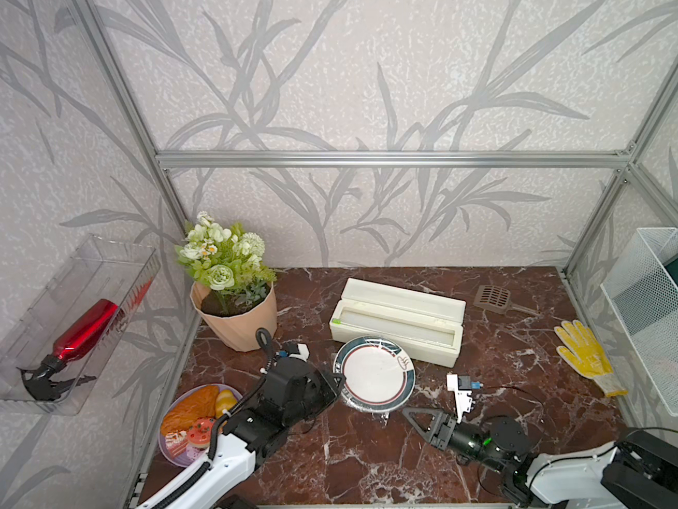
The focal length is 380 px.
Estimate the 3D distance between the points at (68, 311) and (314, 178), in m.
0.63
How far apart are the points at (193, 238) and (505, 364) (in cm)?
82.2
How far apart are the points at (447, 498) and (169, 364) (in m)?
0.80
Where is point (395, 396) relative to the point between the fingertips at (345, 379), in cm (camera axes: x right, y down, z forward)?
10.7, 3.6, -0.2
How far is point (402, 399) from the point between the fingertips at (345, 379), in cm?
12.8
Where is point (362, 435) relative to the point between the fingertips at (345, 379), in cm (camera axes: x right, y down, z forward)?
3.4, 14.7, 8.2
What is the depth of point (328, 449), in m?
0.87
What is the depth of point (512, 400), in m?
0.95
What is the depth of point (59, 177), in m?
0.70
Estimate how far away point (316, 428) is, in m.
0.90
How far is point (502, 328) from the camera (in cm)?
108.7
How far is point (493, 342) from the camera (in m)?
1.06
